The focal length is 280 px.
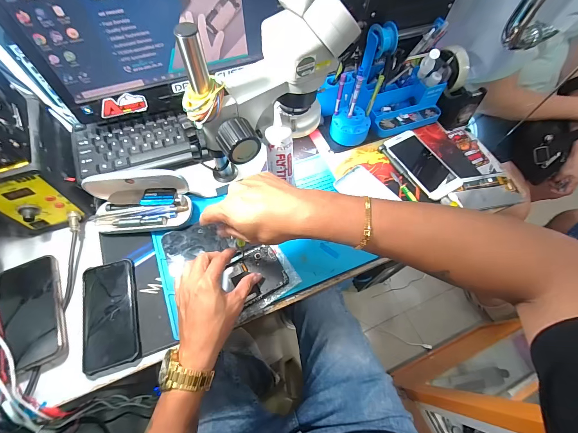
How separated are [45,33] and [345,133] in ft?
1.507

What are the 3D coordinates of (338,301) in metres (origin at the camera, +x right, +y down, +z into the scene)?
(0.106, 0.182, 0.605)

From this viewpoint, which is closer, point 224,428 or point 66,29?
point 66,29

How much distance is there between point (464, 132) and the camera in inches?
23.50

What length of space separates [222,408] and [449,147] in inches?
26.56

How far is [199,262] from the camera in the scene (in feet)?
1.294

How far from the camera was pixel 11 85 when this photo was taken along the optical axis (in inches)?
15.49

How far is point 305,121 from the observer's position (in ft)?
1.462

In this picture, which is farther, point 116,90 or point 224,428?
point 224,428

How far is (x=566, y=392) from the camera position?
0.196 m

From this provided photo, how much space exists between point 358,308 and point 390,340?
0.560ft

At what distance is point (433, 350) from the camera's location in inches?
40.42

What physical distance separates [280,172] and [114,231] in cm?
28.7

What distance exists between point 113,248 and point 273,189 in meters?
0.319

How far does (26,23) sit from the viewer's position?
331 millimetres

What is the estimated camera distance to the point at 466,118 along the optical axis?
581 mm

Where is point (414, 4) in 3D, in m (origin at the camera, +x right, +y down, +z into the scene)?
(0.218, -0.367, 0.486)

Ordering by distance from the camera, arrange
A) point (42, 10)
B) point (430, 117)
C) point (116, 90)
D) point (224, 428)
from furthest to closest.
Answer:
point (430, 117) > point (224, 428) > point (116, 90) > point (42, 10)

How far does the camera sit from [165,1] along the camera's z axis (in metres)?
0.365

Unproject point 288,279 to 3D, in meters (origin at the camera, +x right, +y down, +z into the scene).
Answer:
(-0.002, 0.098, 0.438)

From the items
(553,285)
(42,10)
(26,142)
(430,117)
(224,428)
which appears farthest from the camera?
(430,117)

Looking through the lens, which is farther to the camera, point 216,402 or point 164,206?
point 216,402

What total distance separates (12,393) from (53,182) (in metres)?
0.265
